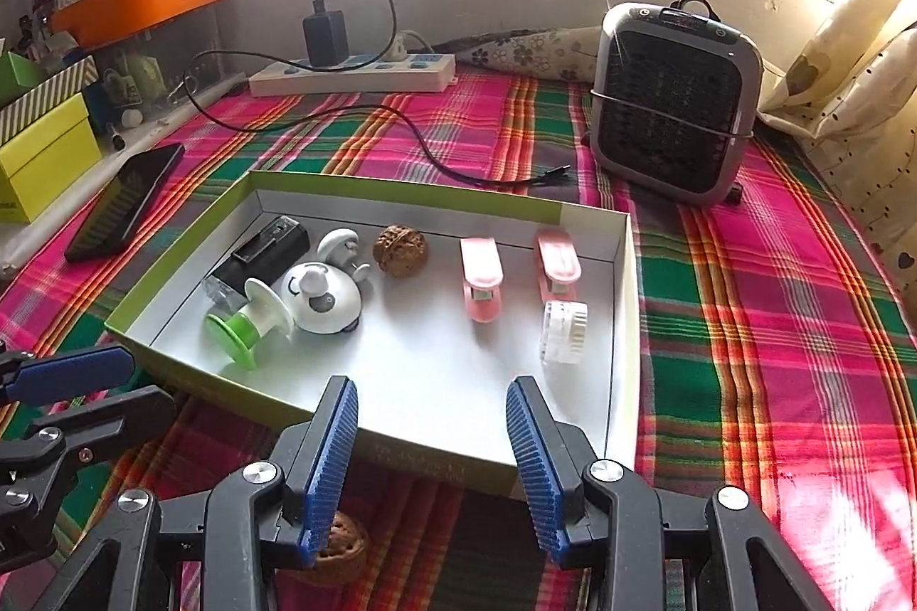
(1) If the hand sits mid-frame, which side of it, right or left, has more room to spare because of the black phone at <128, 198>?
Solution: right
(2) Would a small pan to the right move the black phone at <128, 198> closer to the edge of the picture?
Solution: yes
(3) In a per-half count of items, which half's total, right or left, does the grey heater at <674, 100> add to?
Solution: right
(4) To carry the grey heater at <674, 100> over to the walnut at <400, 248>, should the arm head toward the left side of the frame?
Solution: yes
